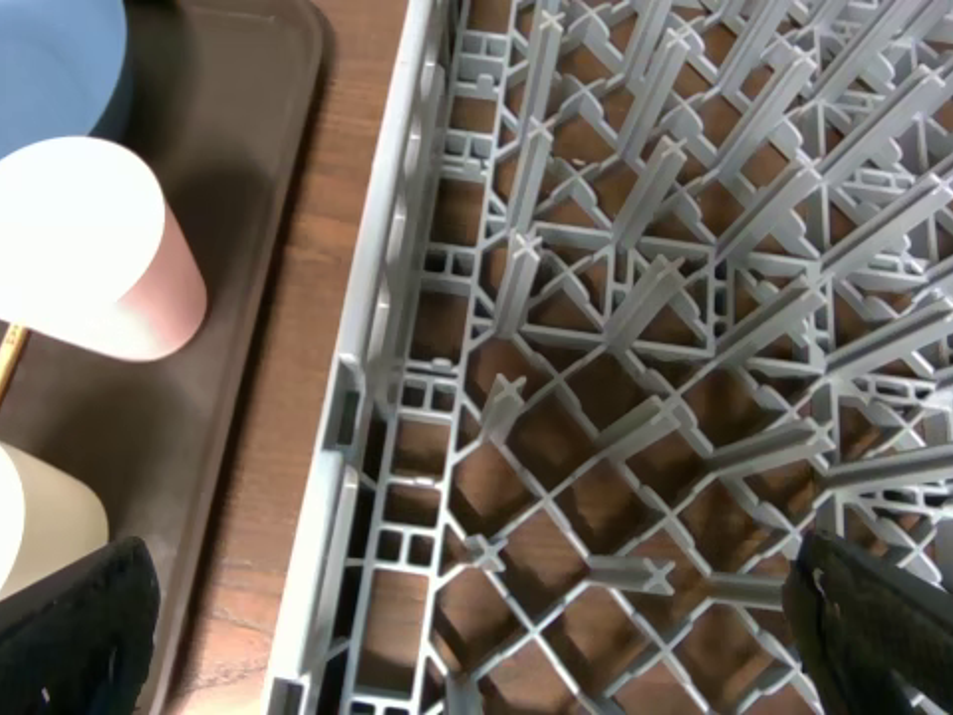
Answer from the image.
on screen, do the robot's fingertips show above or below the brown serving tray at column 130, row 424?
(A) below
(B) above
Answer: (A)
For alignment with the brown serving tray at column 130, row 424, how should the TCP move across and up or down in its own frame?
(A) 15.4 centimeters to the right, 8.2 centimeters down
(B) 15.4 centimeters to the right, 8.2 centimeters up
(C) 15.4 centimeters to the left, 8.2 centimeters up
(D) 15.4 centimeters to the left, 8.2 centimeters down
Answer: (D)
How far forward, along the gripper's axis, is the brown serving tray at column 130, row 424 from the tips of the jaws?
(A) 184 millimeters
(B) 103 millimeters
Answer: (A)
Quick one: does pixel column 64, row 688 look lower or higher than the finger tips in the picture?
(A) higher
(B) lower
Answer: (B)
